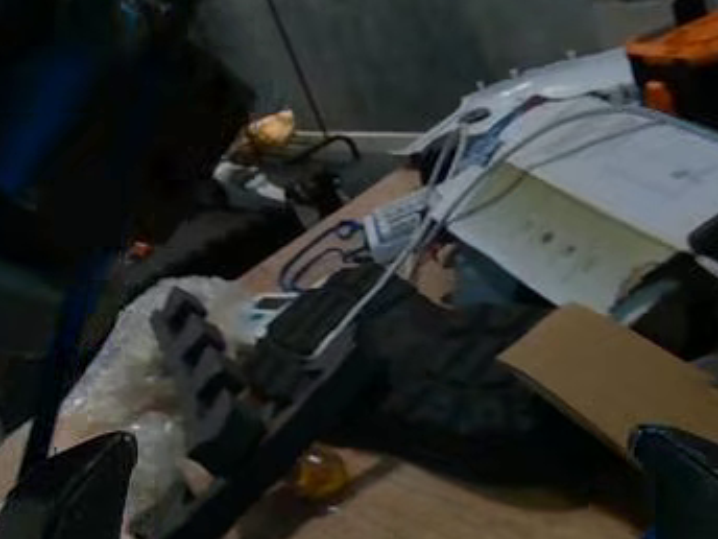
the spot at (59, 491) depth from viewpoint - 8.1 cm.
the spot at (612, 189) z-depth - 37.3 cm.
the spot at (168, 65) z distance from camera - 10.6 cm.
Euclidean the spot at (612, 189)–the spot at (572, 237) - 2.7 cm.
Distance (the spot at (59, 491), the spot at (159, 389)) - 40.7 cm.
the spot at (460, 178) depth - 44.9 cm.
